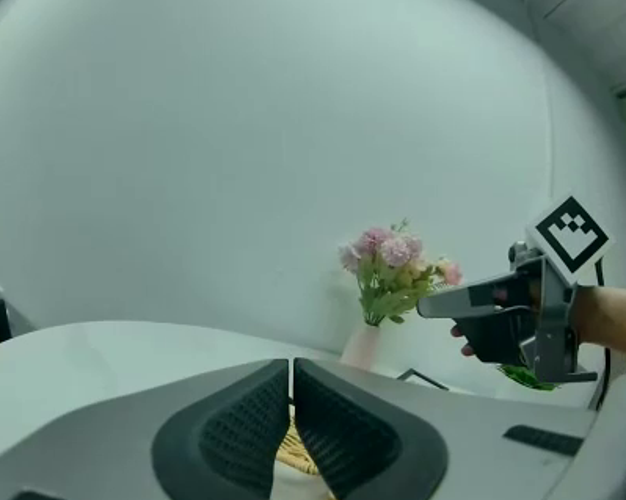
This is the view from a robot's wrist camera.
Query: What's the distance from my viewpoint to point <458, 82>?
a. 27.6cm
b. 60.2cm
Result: b
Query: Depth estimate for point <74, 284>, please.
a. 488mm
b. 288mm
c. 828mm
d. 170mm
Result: a
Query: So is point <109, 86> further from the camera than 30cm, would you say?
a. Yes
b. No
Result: a
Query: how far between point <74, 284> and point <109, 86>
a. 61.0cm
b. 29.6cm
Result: a
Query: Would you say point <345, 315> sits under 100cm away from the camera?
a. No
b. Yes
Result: b
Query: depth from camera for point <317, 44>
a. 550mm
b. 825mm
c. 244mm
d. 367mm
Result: a
